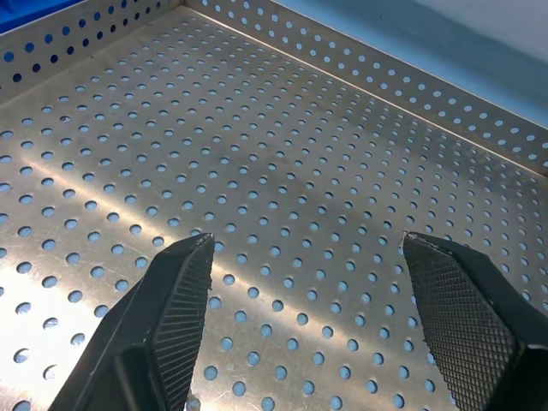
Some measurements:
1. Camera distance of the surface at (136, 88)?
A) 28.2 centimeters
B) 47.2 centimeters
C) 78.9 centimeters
A
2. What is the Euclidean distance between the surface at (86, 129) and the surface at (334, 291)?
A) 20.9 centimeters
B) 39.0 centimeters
A
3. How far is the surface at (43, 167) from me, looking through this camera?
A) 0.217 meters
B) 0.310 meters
A
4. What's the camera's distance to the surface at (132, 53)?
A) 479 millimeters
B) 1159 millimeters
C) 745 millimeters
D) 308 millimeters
D
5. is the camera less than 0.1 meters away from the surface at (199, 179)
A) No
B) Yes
A
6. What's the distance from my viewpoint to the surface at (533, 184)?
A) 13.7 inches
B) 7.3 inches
A
